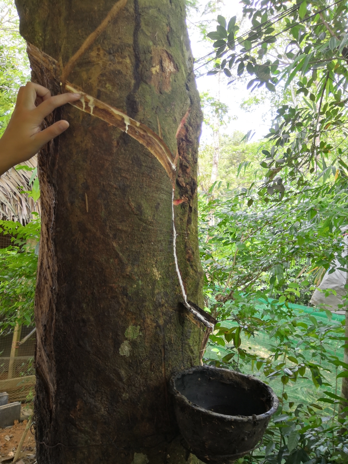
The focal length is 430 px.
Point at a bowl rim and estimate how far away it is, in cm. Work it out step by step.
Position in the image: (223, 415)
Opposite edges: (170, 381), (276, 409)
Span in the image = √((276 - 170)² + (409 - 381)²) = 110 px
Physical span ≈ 18.0 cm
Distance = focal length × physical span / span in the image = 430 × 18.0 / 110 = 70.4 cm
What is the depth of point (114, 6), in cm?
79.2
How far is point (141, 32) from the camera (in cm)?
79.8
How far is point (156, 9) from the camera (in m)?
0.817
